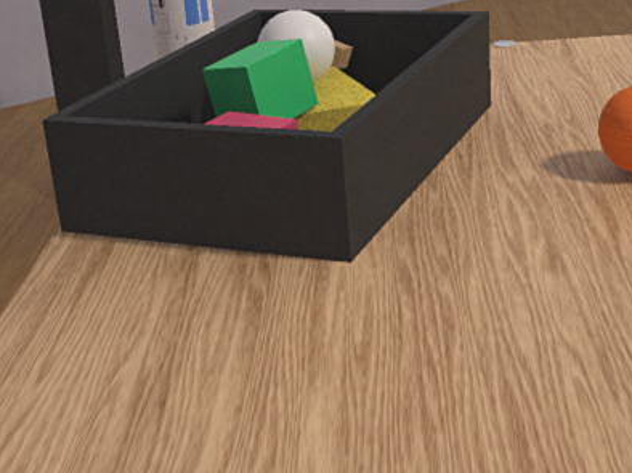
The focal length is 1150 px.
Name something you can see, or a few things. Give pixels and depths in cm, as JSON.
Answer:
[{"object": "block", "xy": [263, 80], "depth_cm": 74.9}]

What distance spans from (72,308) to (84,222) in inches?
4.19

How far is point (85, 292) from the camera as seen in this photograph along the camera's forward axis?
0.645 m

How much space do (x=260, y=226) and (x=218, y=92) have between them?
13.5cm

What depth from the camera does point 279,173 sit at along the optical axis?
2.128 feet

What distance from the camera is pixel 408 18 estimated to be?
0.890m

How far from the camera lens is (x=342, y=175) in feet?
2.077

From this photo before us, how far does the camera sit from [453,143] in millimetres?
817

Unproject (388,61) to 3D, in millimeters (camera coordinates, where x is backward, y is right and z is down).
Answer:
(-911, 58, -139)

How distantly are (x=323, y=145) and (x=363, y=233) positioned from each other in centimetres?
6.5

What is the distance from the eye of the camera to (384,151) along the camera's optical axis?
2.256 ft

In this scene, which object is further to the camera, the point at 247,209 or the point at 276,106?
the point at 276,106

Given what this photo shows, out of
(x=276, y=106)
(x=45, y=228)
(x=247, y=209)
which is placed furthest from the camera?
(x=45, y=228)

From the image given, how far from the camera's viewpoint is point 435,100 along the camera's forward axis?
771 mm

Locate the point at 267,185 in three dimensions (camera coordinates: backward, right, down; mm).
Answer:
(-655, -28, -29)

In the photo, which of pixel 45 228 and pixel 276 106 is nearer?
pixel 276 106

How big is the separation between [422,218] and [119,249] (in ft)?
0.611

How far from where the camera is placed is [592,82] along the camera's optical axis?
36.87 inches
